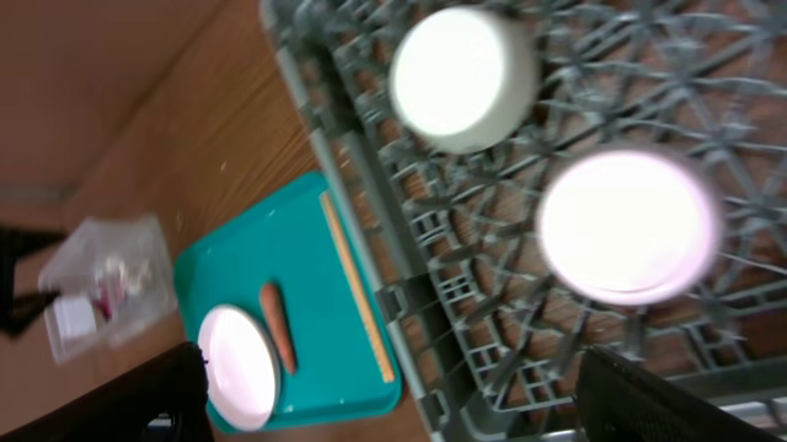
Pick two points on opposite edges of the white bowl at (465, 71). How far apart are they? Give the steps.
True span ≈ 11.7 cm
Edges: (394, 54), (531, 106)
Apparent span = √((531 - 394)² + (106 - 54)²) = 147 px
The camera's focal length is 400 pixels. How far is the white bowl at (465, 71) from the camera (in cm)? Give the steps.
Distance = focal length · true span / apparent span = 400 · 11.7 / 147 = 31.8 cm
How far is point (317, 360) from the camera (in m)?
0.530
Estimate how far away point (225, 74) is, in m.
0.608
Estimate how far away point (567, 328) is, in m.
0.348
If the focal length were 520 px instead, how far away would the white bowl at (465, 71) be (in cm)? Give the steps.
Distance = focal length · true span / apparent span = 520 · 11.7 / 147 = 41.4 cm
